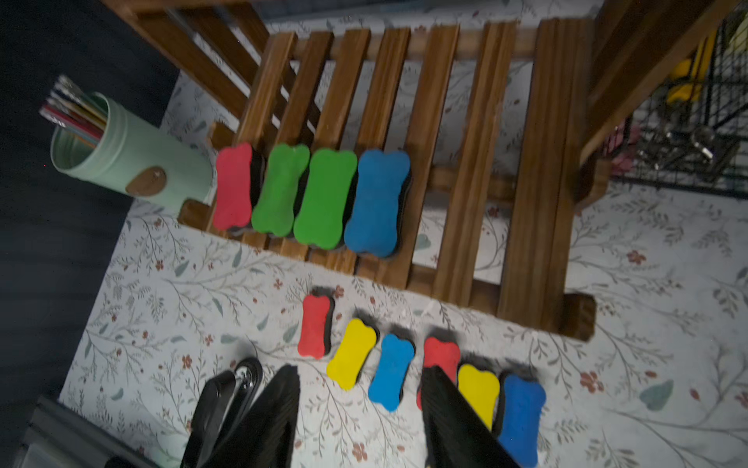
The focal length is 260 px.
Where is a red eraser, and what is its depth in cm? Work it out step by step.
Location: (440, 353)
Endpoints: (424, 356), (459, 362)
Apparent span = √((459 - 424)² + (362 - 356)²) = 36 px
Physical span ≈ 3.6 cm
Depth = focal length × physical span / apparent span = 260 × 3.6 / 36 = 26.0 cm
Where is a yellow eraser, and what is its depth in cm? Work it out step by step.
Location: (359, 340)
Endpoints: (338, 347), (364, 361)
Apparent span = √((364 - 338)² + (361 - 347)²) = 30 px
Physical span ≈ 3.4 cm
Depth = focal length × physical span / apparent span = 260 × 3.4 / 30 = 29.5 cm
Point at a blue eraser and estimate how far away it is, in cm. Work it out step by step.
Location: (372, 228)
Endpoints: (368, 252), (385, 153)
Apparent span = √((385 - 368)² + (252 - 153)²) = 100 px
Physical span ≈ 6.7 cm
Depth = focal length × physical span / apparent span = 260 × 6.7 / 100 = 17.4 cm
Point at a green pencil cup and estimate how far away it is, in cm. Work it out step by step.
Location: (138, 161)
Endpoints: (120, 192), (146, 122)
Apparent span = √((146 - 120)² + (192 - 122)²) = 75 px
Physical span ≈ 9.6 cm
Depth = focal length × physical span / apparent span = 260 × 9.6 / 75 = 33.3 cm
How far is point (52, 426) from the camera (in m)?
0.429
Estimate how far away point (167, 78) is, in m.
0.584
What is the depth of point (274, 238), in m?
0.228
